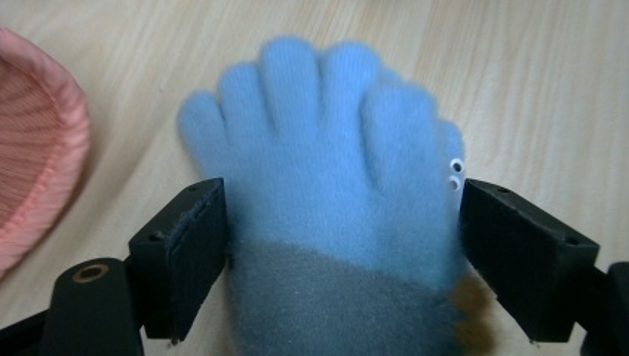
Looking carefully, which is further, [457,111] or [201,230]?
[457,111]

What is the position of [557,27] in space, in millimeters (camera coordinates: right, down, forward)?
(109, -68, 143)

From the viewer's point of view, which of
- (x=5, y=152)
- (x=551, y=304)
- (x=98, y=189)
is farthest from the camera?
(x=98, y=189)

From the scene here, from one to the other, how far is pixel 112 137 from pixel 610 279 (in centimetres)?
15.0

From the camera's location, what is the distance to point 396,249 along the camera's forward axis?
3.50 inches

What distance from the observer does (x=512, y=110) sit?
13.1 cm

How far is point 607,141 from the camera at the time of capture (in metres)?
0.130

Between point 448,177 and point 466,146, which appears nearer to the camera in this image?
point 448,177

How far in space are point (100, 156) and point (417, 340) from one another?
4.85 inches

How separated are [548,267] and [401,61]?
0.098 metres

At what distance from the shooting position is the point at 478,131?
0.420 ft

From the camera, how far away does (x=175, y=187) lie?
0.382ft

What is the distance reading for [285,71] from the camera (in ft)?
0.347

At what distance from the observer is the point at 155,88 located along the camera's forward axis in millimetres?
128

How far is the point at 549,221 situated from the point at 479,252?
0.071 ft

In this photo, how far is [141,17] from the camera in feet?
0.450

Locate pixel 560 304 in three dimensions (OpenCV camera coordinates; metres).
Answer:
(0.051, 0.026, 0.066)

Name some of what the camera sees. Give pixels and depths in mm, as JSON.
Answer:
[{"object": "glove", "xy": [327, 149], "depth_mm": 98}]
